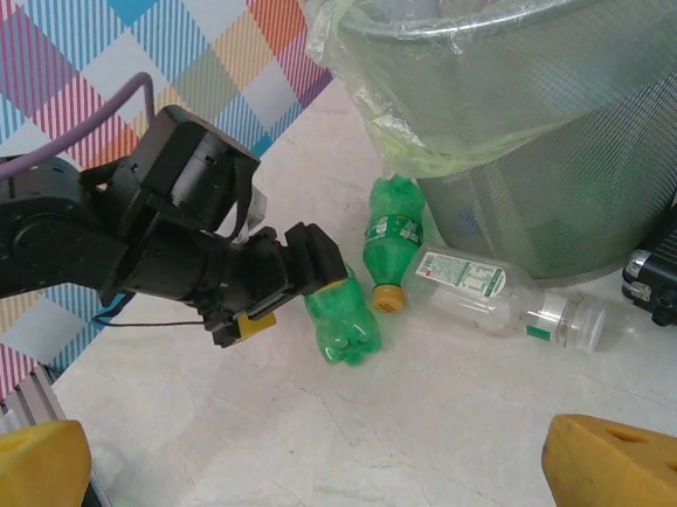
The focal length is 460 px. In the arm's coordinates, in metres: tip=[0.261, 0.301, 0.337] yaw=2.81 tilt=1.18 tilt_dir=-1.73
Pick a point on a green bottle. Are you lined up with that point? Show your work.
Green bottle: pixel (349, 335)
Going straight down, the gripper lands: below the picture
Offset right in the picture ≈ -0.079 m
Offset up in the picture ≈ 0.196 m
Picture right, in the arm's axes = (cos(yaw), sin(yaw)) = (cos(2.81), sin(2.81)) = (-0.946, 0.326)
Picture up, in the arm's axes = (-sin(yaw), cos(yaw)) = (-0.326, -0.946)
Move = offset right × picture right + offset up × picture up = -0.079 × (-0.946, 0.326) + 0.196 × (-0.326, -0.946) = (0.011, -0.211) m
Target = tip + move = (0.261, 0.301) + (0.011, -0.211) = (0.272, 0.090) m
Length of the move = √(0.011² + (-0.211)²) = 0.211 m
Lined up (within 0.02 m)? 0.211 ≥ 0.02, so no
